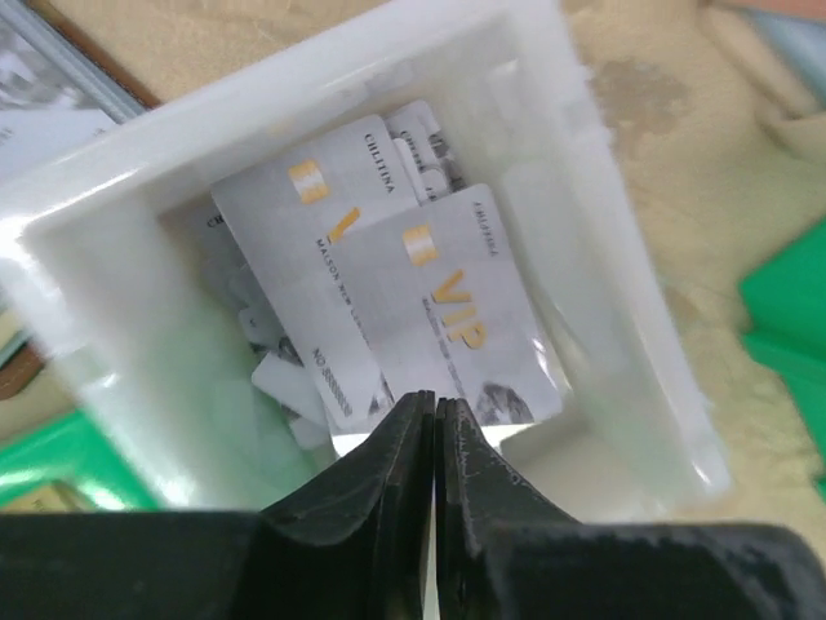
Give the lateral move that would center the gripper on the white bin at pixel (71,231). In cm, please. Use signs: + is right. -6.6
